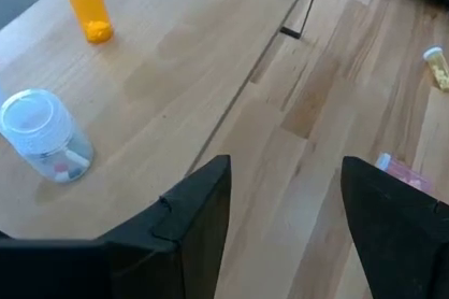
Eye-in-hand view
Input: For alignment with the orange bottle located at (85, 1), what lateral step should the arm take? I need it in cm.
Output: My estimate is 13.9 centimeters to the left.
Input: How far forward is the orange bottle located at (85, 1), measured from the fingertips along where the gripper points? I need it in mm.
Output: Around 168 millimeters forward.
